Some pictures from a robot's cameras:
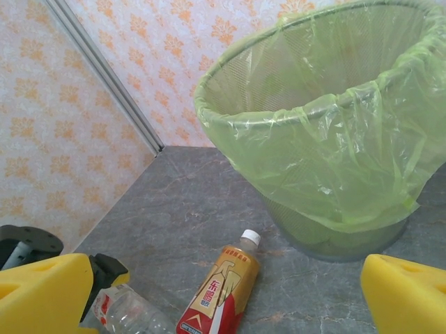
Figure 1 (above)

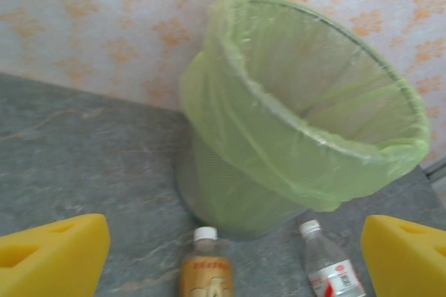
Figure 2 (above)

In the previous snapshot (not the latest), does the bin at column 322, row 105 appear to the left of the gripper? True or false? False
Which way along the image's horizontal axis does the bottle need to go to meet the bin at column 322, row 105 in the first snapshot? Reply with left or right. Right
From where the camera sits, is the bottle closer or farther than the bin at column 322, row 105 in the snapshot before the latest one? Farther
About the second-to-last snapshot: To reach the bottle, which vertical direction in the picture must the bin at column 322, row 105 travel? Down
